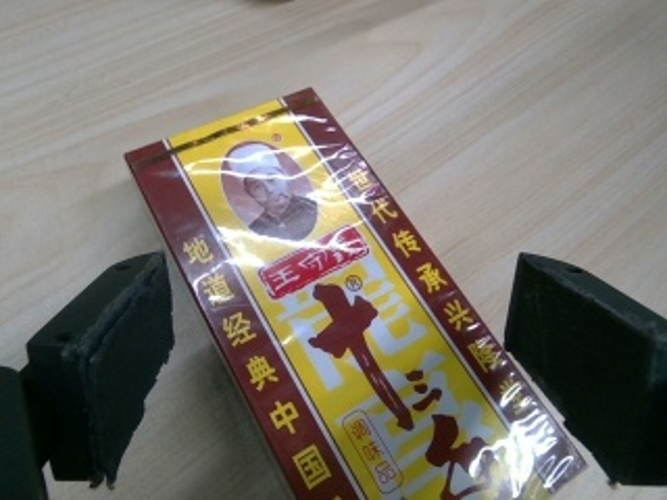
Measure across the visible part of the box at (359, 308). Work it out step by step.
Real size ~ 5.8 cm
Endpoints: (242, 393), (434, 254)
Apparent size = sqrt((434 - 242)**2 + (393 - 254)**2) = 237 px
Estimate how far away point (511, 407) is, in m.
0.099
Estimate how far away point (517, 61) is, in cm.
18.7
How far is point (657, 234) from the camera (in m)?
0.156
